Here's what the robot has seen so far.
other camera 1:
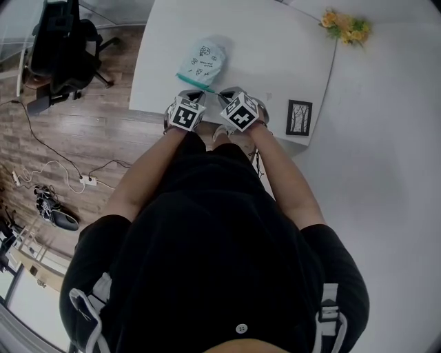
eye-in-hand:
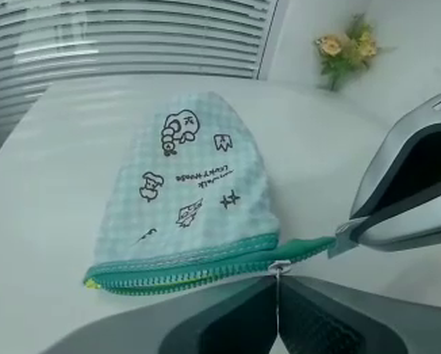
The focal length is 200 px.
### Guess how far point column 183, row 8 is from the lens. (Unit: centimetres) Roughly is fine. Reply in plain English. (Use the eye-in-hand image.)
The distance between the lens and point column 183, row 8 is 40 cm.

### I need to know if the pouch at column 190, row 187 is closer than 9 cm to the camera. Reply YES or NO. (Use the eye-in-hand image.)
NO

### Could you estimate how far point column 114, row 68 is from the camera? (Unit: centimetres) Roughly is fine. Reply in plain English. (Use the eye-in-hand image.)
In camera coordinates, point column 114, row 68 has a depth of 46 cm.

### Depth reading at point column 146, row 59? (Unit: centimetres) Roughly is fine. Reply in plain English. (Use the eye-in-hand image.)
Judging by eye, point column 146, row 59 is 47 cm from the camera.

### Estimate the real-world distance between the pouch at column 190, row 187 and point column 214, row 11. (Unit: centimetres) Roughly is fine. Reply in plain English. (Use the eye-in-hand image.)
The Euclidean distance from the pouch at column 190, row 187 to point column 214, row 11 measures 46 cm.

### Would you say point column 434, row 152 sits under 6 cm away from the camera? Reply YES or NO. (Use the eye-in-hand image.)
NO

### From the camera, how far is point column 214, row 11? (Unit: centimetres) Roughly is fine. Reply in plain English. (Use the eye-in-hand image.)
From the lens, point column 214, row 11 is about 42 cm away.

